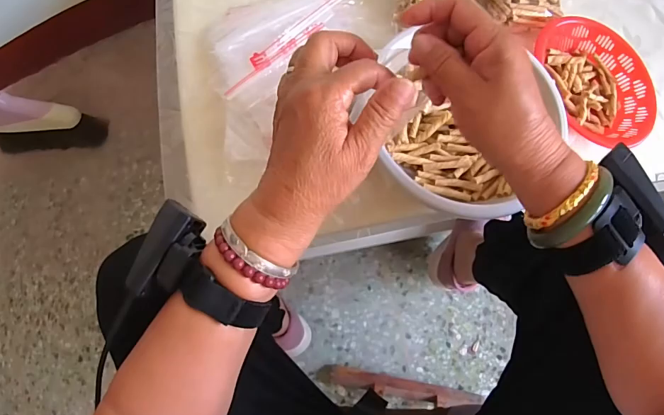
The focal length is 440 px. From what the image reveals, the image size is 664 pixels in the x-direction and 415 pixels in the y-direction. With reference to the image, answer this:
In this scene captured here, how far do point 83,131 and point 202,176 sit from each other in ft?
2.20

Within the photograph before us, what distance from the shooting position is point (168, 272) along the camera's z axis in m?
0.28

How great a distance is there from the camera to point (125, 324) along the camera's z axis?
289mm

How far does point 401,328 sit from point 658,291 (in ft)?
2.12

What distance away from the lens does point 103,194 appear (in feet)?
2.95

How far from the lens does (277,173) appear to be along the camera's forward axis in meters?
0.27

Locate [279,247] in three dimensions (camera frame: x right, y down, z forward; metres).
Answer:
(-0.033, 0.025, 0.275)

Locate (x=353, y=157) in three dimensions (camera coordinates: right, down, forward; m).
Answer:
(0.012, -0.030, 0.256)

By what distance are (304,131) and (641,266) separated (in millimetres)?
224

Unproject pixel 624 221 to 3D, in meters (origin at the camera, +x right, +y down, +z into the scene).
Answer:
(0.179, 0.002, 0.224)

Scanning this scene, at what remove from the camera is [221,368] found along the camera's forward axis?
11.25 inches

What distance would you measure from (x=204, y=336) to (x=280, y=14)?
356 millimetres

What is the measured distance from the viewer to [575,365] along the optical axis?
31.8 centimetres

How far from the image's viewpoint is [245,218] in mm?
278

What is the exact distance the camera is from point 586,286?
25.2cm

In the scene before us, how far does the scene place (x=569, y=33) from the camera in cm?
43.6
